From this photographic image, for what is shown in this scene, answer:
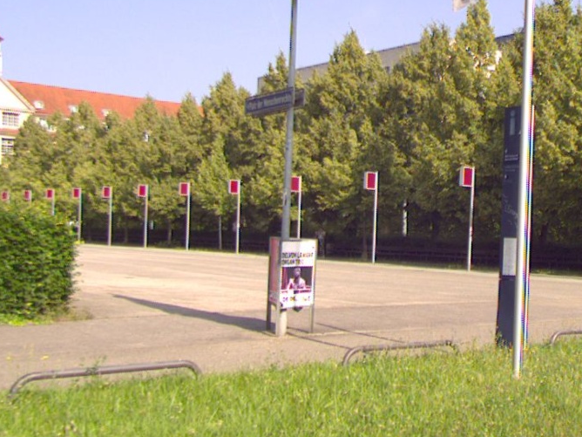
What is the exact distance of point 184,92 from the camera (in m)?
74.6

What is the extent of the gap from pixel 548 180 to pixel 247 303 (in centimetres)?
1890

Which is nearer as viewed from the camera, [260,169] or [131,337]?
[131,337]

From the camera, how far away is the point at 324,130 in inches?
2061

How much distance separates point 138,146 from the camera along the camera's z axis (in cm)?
7280

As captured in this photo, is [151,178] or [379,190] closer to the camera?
[379,190]

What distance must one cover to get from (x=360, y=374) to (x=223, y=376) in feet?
3.85

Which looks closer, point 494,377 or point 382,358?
point 494,377

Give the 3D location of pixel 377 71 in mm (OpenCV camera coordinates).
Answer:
(5442, -8692, 53488)

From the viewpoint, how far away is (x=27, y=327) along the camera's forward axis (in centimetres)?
1143

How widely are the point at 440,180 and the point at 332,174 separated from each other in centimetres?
873

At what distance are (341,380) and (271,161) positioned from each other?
144 feet

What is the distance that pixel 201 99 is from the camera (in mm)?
67468

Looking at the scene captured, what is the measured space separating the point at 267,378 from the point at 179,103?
67.6 metres

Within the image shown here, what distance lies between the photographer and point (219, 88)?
6589 centimetres

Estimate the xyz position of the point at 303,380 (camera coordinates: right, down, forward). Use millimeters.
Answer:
(118, 1324, 7352)

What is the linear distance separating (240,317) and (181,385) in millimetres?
5935

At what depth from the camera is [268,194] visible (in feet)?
196

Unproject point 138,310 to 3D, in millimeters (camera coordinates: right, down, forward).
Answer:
(-2310, 1374, 13649)

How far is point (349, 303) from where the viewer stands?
1545 centimetres

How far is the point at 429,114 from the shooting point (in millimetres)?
38861

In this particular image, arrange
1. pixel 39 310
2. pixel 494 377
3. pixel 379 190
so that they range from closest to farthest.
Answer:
pixel 494 377 < pixel 39 310 < pixel 379 190

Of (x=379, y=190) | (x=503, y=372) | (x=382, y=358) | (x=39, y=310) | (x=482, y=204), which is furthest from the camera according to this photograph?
(x=379, y=190)
